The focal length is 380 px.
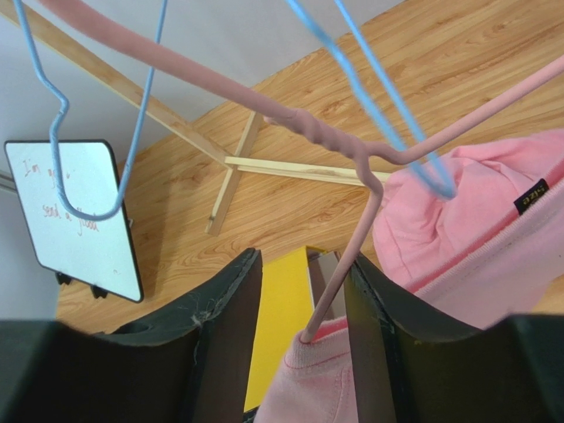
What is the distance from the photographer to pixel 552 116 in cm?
45.1

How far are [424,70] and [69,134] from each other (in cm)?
74.7

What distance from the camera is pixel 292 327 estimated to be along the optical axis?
1.448 ft

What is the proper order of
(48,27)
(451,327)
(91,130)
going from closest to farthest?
(451,327) < (48,27) < (91,130)

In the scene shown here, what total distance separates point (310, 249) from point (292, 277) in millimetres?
50

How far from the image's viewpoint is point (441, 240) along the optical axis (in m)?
0.461

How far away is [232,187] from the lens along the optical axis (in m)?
0.704

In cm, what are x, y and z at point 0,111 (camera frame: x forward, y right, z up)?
(77.7, -56.1, 20.1)

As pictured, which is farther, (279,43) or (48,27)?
(279,43)

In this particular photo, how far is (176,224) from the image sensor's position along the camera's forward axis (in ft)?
2.511

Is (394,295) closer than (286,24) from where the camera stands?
Yes

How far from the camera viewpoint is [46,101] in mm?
764

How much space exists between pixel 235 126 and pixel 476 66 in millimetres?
446

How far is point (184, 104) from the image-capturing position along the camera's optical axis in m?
0.812

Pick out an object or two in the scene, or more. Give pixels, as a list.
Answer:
- pink wire hanger (317, 132)

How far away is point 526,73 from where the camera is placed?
48.7 cm

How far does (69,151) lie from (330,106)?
47.5 cm

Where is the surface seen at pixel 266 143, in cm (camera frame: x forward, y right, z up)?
(70.6, -2.7, 12.7)
